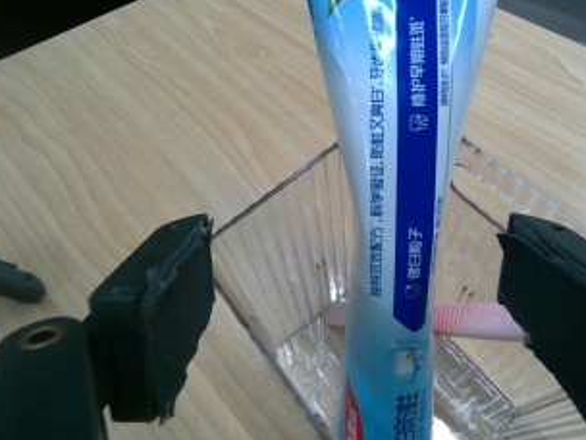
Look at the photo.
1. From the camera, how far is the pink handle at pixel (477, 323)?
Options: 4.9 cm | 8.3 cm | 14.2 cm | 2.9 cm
14.2 cm
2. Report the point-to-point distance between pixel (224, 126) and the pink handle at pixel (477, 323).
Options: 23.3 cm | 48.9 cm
23.3 cm
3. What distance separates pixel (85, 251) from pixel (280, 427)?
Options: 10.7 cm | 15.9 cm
15.9 cm
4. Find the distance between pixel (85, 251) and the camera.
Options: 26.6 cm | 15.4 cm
26.6 cm
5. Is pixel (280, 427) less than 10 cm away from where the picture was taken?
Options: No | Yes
No
